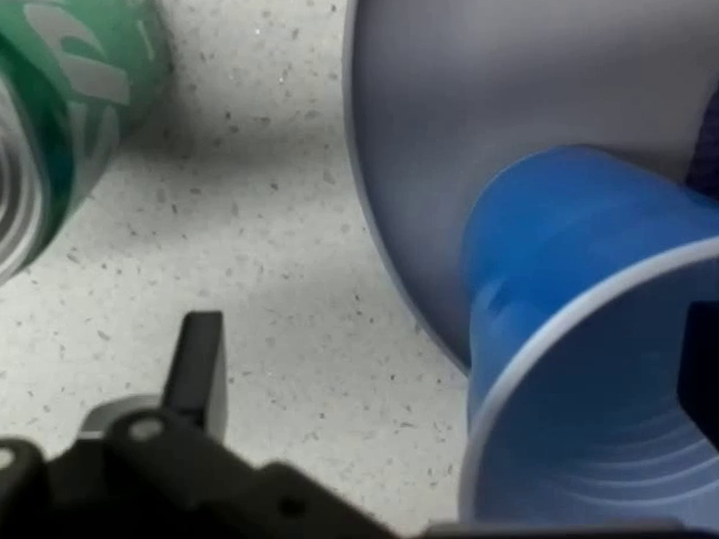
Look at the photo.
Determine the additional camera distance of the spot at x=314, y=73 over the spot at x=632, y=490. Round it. By about 5 centimetres.
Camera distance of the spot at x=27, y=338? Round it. About 27 centimetres from the camera.
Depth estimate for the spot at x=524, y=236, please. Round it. Somewhere near 18 centimetres.
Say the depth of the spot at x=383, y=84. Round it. Around 24 centimetres.
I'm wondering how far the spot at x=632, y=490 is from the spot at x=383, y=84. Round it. approx 12 centimetres
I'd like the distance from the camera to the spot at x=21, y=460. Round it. Roughly 11 centimetres.
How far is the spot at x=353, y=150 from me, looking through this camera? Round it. Maybe 24 centimetres.
